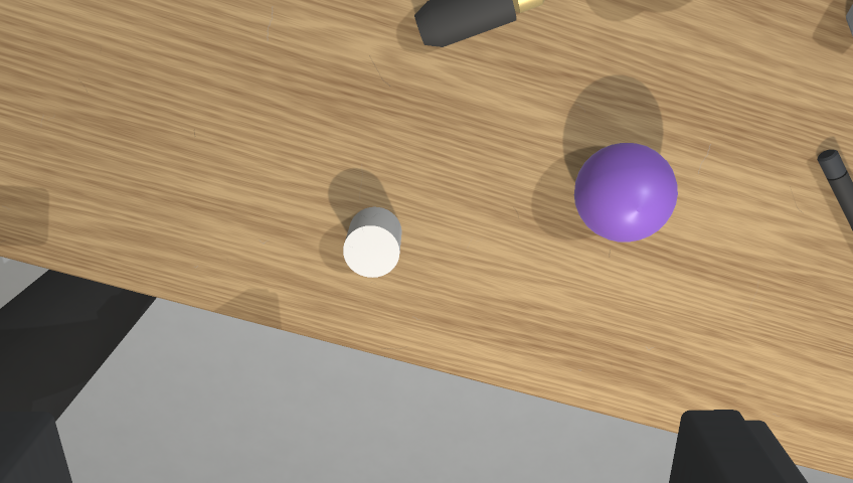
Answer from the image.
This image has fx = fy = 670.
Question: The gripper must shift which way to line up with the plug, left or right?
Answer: Right.

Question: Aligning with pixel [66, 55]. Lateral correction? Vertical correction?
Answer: 14.8 centimeters to the left, 3.8 centimeters up.

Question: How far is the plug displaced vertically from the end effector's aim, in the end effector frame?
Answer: 5.5 centimeters up.

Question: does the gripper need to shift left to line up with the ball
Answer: No.

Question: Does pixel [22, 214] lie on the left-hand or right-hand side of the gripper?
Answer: Left.

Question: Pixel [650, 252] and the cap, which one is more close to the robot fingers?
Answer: The cap.

